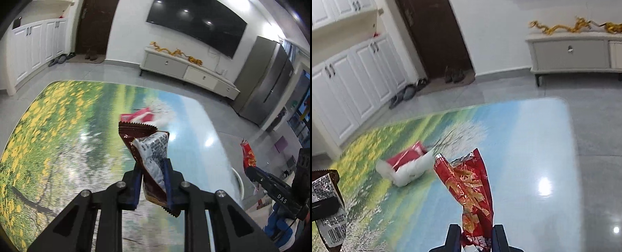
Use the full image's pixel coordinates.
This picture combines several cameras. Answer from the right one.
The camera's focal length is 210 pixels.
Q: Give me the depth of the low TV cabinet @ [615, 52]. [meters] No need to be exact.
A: About 1.24m.
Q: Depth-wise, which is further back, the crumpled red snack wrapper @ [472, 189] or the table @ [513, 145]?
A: The table.
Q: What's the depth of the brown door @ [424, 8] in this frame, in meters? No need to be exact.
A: About 2.46m.
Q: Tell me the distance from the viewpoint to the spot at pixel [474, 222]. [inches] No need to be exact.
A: About 4in.
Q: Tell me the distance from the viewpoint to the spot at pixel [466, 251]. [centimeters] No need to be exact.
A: About 10cm.
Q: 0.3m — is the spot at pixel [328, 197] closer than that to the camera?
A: Yes.
